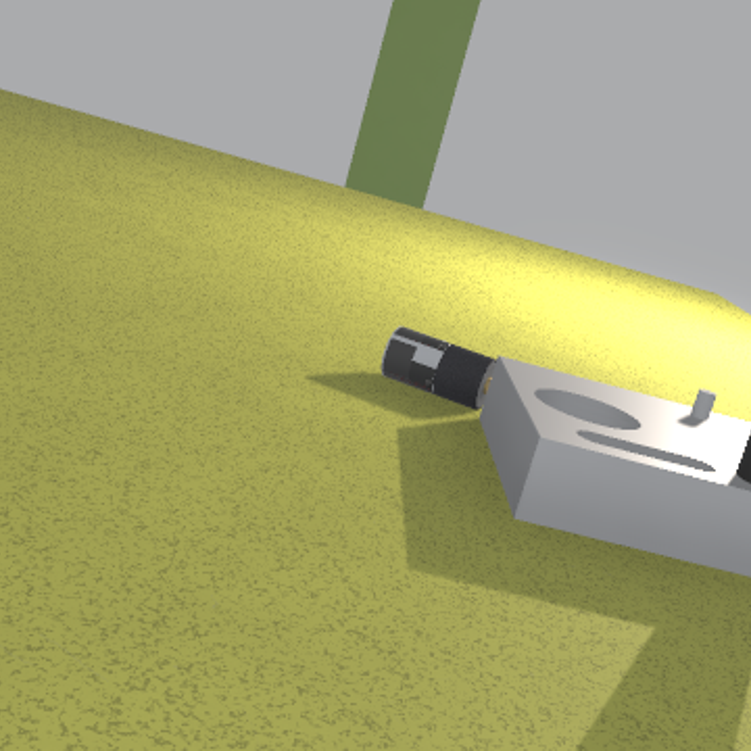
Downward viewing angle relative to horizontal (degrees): 14°
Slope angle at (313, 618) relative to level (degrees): 0°
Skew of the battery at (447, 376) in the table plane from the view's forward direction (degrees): 71°
